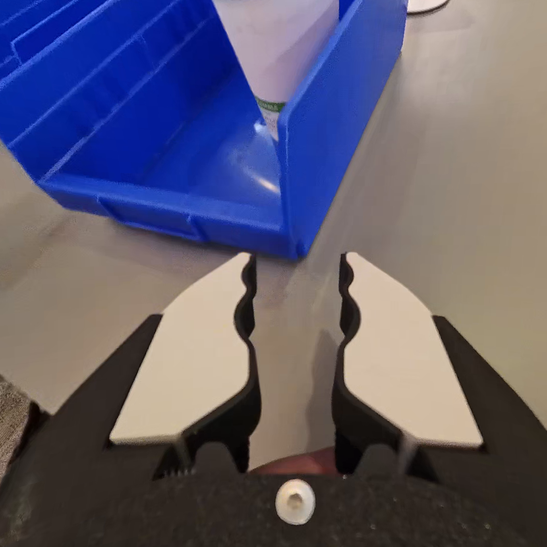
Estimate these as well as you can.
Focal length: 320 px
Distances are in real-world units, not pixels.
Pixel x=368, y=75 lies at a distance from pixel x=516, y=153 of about 12 centimeters.
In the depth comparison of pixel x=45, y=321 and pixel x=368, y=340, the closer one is pixel x=368, y=340.
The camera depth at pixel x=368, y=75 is 22 centimeters.
